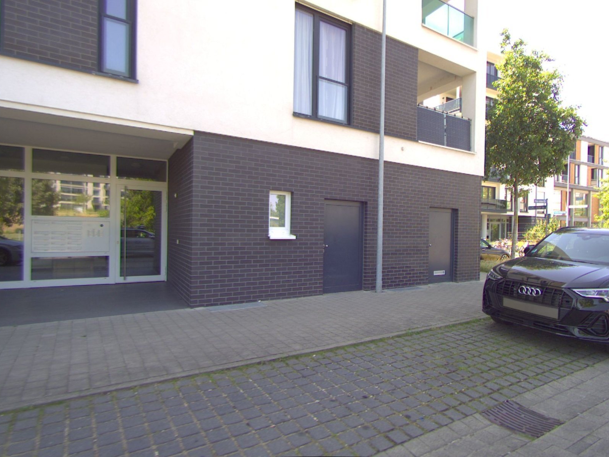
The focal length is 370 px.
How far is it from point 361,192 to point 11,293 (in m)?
7.32

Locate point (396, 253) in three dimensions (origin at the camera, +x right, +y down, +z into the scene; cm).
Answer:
(226, 60, 915)

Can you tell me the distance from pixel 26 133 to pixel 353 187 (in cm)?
660

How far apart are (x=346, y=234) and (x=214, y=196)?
125 inches

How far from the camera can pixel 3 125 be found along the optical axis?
708 centimetres

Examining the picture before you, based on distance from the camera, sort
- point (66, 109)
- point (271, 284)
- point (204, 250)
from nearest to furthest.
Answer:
point (66, 109) → point (204, 250) → point (271, 284)

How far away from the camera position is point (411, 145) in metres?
9.34

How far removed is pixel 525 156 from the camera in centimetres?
1411

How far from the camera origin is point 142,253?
13332mm

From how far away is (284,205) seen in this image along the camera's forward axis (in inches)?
304

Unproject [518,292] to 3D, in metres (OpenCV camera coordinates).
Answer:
(2.96, 0.85, 5.02)

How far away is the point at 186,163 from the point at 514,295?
18.6ft

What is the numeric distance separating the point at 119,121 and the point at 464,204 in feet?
28.8

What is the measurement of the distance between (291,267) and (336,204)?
5.80 ft

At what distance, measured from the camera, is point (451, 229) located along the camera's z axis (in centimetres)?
1039

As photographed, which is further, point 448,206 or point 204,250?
point 448,206

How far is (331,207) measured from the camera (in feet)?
27.1

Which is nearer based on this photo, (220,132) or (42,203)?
(220,132)

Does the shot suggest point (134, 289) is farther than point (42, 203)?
No

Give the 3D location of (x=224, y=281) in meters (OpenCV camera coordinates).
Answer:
(-1.46, 0.94, 6.98)

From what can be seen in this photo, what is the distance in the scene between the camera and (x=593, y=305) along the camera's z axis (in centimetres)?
423

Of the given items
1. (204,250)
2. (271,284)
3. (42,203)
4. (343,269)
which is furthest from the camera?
(42,203)

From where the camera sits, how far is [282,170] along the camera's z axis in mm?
7523
